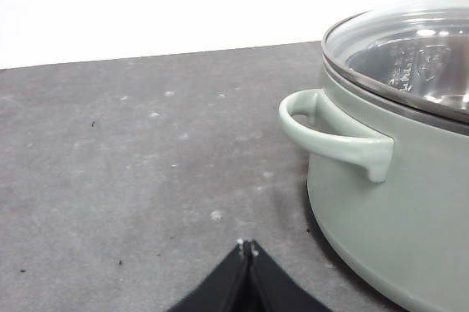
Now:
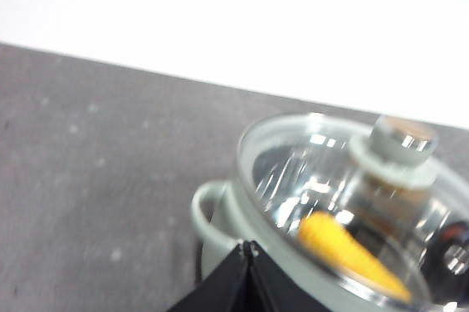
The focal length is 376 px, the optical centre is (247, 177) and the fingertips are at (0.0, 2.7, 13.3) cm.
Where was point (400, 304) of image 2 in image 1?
out of view
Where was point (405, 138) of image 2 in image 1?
out of view
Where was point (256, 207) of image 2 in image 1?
[366, 87]
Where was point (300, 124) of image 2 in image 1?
[395, 11]
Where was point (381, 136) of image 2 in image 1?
out of view
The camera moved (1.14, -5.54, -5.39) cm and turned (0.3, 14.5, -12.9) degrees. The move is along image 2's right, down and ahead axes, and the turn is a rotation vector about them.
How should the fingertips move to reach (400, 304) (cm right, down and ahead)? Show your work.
In image 1: out of view, so can't triangulate
Depth ≈ 21.5 cm
Right of the camera = (x - centre x) · depth / focal length = (400 - 247) · 21.5 / 376 = 8.7 cm
Down from the camera = (y - centre y) · depth / focal length = (304 - 177) · 21.5 / 376 = 7.3 cm
Offset = (right, down, depth) - fingertips = (8.7, 7.3, 21.5) - (0.0, 2.7, 13.3) = (8.7, 4.6, 8.2) cm
If I closed now, would that point be between the fingertips? no
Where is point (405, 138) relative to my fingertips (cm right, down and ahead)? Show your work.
In image 1: out of view, so can't triangulate
Depth ≈ 26.9 cm
Right of the camera = (x - centre x) · depth / focal length = (405 - 247) · 26.9 / 376 = 11.3 cm
Down from the camera = (y - centre y) · depth / focal length = (138 - 177) · 26.9 / 376 = -2.8 cm
Offset = (right, down, depth) - fingertips = (11.3, -2.8, 26.9) - (0.0, 2.7, 13.3) = (11.3, -5.5, 13.6) cm
If I closed now, would that point be between the fingertips? no
